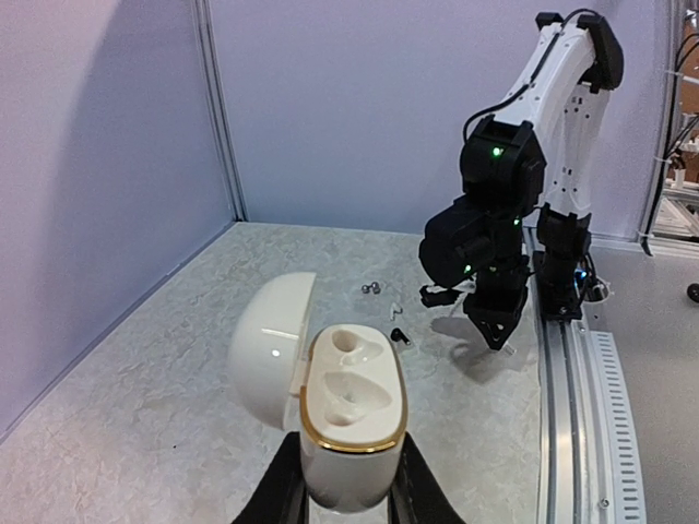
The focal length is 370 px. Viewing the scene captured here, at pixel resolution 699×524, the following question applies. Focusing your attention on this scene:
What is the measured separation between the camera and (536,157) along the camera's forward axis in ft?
1.064

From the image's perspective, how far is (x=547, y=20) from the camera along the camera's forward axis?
349mm

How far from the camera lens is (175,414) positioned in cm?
43.0

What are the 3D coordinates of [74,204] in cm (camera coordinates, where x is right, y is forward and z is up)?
(-47.9, 53.2, 9.3)

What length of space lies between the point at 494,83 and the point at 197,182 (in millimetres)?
704

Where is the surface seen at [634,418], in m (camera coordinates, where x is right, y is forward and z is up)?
(0.356, 0.335, -0.200)

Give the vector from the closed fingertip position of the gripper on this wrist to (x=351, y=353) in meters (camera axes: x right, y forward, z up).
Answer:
(0.001, -0.005, 0.029)

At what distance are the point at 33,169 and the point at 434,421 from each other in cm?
69.5

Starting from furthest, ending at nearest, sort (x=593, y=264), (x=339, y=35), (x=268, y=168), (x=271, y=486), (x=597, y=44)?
(x=268, y=168) > (x=339, y=35) > (x=593, y=264) > (x=597, y=44) > (x=271, y=486)

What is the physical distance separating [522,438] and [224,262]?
0.647m

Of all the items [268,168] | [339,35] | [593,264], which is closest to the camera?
[593,264]

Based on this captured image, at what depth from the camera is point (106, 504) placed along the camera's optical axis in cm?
30.6

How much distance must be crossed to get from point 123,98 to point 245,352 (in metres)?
0.746

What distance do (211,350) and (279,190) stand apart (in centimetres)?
51.4

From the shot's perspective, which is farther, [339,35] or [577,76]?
[339,35]

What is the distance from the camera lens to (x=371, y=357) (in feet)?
0.285

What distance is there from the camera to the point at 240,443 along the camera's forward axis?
39.2 centimetres

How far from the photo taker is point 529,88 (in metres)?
0.335

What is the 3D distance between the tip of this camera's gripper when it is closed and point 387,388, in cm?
3.0

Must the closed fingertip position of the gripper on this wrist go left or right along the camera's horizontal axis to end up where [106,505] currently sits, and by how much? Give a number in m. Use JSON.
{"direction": "left", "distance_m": 0.281}

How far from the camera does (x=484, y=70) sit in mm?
632

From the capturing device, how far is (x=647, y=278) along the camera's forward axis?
0.557 m

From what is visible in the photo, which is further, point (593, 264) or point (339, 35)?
point (339, 35)

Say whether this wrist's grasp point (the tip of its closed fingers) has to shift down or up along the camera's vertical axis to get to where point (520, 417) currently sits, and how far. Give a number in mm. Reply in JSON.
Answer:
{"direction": "down", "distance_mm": 137}

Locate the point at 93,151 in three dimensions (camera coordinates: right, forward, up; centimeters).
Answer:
(-46.2, 55.3, 19.4)

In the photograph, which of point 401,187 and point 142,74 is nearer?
point 142,74

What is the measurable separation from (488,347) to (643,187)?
1.757 feet
